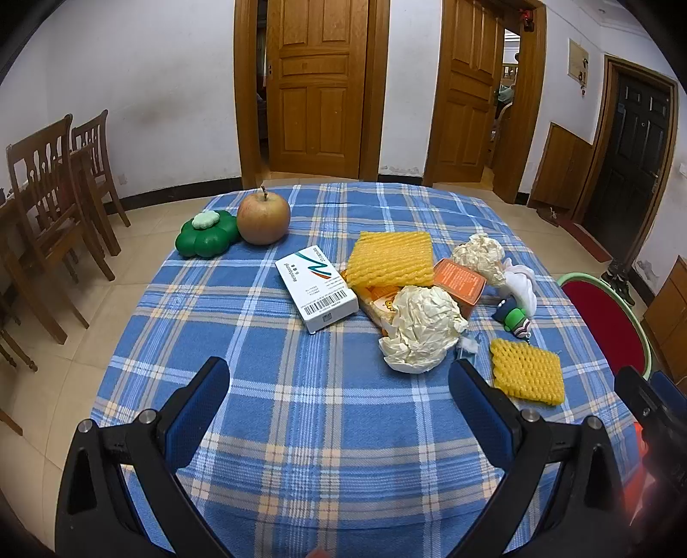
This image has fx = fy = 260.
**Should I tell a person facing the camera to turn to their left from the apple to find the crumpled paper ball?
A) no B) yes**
B

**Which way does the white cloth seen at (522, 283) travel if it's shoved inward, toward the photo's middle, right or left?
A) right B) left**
B

